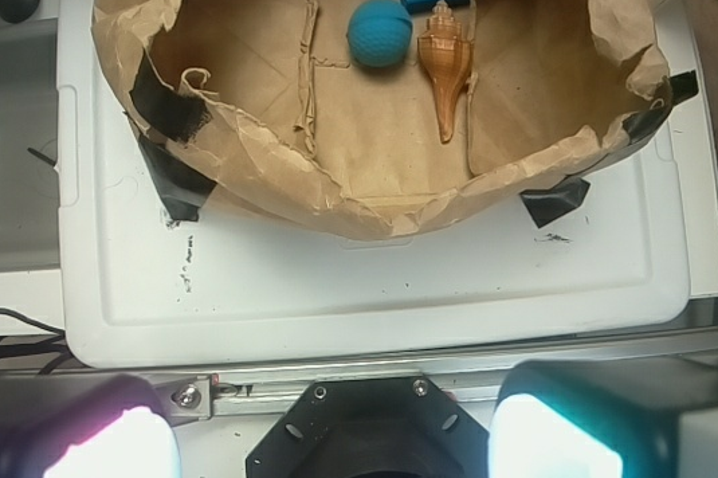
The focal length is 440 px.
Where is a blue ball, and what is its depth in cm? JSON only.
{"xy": [381, 30], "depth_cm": 25.8}
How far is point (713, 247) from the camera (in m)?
0.277
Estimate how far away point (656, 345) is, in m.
0.274
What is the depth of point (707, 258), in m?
0.277
